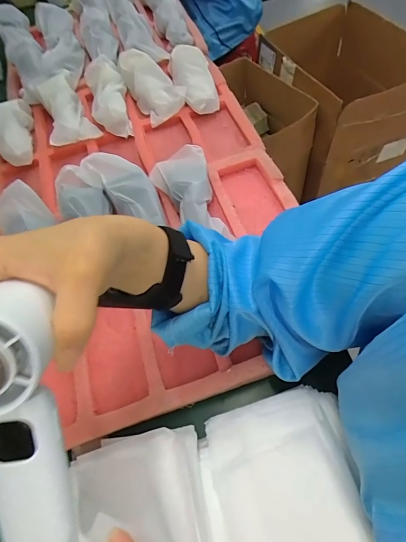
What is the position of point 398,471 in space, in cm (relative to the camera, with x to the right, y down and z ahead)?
(13.0, 13.3, 23.2)

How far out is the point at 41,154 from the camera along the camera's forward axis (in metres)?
0.62

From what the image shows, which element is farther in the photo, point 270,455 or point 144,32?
point 144,32

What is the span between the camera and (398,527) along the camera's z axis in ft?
0.73

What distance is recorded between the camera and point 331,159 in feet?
3.83

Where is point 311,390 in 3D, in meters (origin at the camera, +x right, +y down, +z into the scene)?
(0.116, 0.128, 0.372)

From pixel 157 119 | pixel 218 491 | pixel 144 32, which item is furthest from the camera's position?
pixel 144 32

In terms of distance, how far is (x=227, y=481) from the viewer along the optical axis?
1.100ft

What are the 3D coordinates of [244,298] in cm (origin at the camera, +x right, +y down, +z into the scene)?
(3.7, 2.5, 31.5)

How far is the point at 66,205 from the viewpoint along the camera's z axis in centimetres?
47.3

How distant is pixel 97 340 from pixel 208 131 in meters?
0.41

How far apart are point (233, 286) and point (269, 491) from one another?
0.650 ft

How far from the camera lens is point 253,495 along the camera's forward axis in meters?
0.33

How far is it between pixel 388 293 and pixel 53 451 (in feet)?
0.73

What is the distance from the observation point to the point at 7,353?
15.5 cm

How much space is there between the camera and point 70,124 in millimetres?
611

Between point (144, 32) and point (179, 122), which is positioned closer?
point (179, 122)

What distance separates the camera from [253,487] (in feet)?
1.09

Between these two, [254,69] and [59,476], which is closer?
[59,476]

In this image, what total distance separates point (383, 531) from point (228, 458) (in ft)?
0.47

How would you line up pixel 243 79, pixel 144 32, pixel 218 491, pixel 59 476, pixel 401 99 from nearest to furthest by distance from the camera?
pixel 59 476, pixel 218 491, pixel 144 32, pixel 401 99, pixel 243 79

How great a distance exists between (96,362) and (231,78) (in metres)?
1.06
